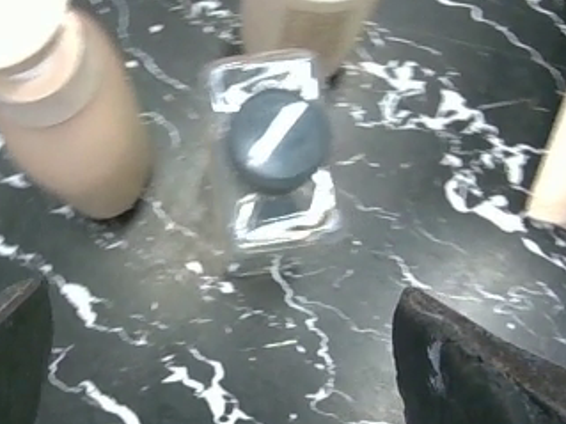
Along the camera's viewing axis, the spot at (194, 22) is 0.42 meters out.
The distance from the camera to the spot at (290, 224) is 0.25 meters.
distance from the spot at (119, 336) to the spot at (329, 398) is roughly 0.12 meters
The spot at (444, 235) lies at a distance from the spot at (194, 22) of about 0.20 meters.
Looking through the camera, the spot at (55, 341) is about 0.39 meters away.
